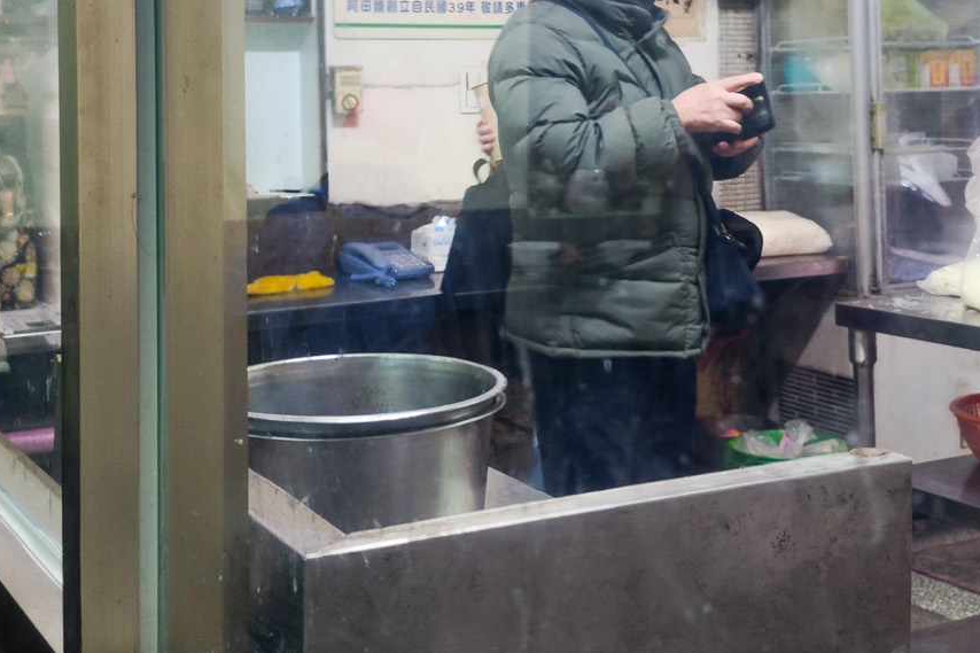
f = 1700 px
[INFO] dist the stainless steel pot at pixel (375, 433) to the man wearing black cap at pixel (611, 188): 61 cm
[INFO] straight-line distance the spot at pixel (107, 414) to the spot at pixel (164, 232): 29 cm
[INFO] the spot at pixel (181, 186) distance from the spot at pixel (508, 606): 82 cm
